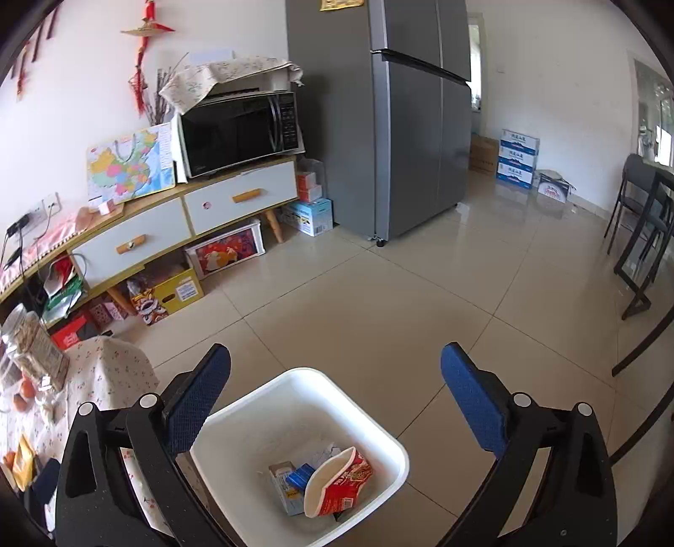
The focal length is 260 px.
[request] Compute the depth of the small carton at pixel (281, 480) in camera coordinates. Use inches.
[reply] about 15 in
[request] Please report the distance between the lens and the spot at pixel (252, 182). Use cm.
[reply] about 93 cm
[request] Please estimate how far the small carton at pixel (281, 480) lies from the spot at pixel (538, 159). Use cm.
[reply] about 318 cm
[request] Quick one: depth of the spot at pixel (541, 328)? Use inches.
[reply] about 26 in
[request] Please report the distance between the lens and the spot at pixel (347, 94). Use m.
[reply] about 0.84 m
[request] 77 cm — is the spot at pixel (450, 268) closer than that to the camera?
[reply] no
